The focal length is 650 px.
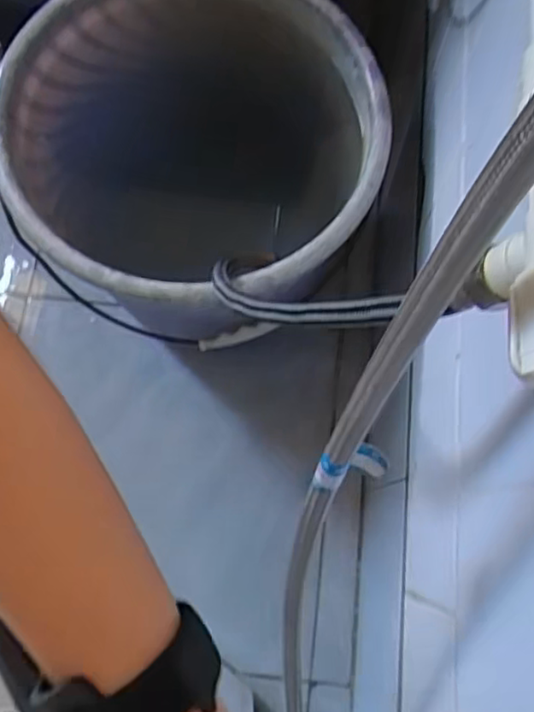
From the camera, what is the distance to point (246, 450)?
781 mm

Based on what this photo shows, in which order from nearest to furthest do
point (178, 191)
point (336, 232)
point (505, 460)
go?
point (505, 460) < point (336, 232) < point (178, 191)

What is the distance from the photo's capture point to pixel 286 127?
29.52 inches

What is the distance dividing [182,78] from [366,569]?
57.4 centimetres

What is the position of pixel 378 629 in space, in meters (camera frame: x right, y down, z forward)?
(0.124, 0.303, 0.730)

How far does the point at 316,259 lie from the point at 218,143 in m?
0.356

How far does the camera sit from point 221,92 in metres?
0.681

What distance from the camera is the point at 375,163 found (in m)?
0.528

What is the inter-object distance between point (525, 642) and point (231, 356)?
1.948 ft

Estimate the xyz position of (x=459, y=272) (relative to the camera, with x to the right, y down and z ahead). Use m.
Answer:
(0.058, -0.025, 0.192)

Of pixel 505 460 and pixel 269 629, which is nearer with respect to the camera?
pixel 505 460

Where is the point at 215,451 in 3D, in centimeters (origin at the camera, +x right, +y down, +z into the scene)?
(-6.1, 11.4, 78.8)

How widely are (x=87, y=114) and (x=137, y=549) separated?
23.42 inches

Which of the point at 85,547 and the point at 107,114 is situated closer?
the point at 85,547

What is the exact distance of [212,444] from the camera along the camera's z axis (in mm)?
790

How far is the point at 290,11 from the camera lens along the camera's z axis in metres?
0.602

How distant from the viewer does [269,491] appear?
2.541ft

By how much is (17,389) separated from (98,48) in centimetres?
53.9

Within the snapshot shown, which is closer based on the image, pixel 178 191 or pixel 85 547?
pixel 85 547

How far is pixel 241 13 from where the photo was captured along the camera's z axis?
611 millimetres

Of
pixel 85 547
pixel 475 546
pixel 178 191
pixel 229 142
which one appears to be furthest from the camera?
pixel 178 191

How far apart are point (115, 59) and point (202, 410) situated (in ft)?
1.337

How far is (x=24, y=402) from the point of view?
0.696ft
